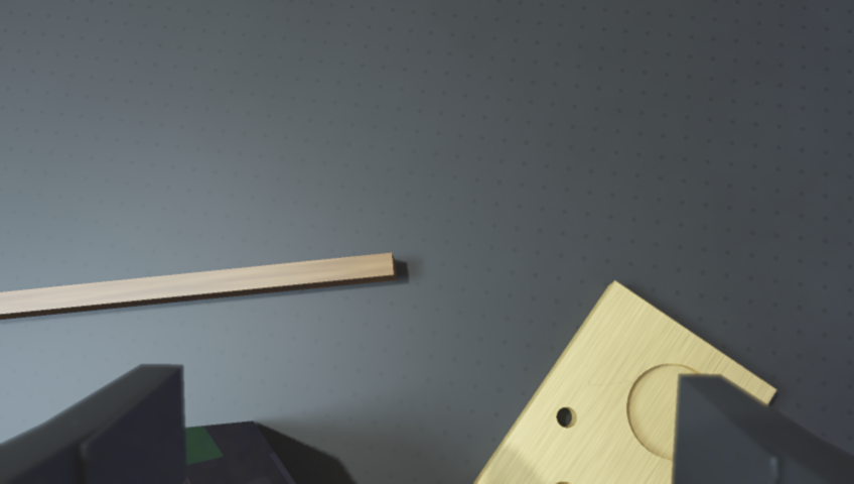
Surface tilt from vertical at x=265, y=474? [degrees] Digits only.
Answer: 0
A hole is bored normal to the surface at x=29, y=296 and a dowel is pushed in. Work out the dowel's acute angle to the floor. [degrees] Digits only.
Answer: 90
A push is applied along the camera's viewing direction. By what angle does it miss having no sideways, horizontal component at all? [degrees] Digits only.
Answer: 13
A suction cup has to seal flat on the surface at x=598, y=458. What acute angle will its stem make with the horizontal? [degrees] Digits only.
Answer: 90
